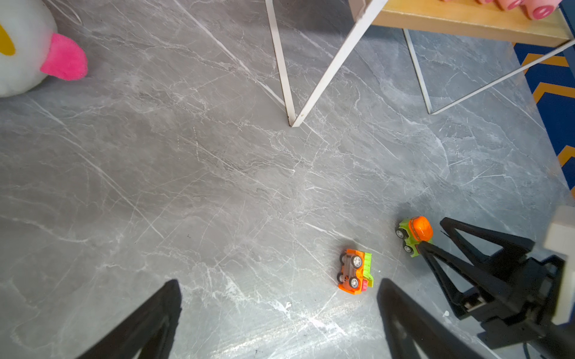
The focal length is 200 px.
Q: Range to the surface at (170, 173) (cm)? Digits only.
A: 22.8
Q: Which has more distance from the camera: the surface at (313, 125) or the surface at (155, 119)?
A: surface at (313, 125)
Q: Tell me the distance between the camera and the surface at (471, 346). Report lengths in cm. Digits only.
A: 29.9
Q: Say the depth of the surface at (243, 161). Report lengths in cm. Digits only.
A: 25.6
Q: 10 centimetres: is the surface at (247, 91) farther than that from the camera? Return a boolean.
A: True
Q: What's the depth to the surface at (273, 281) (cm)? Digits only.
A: 23.7
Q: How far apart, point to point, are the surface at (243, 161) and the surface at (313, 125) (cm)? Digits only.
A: 11.6
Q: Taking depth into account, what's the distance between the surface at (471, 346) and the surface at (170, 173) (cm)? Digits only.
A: 47.8
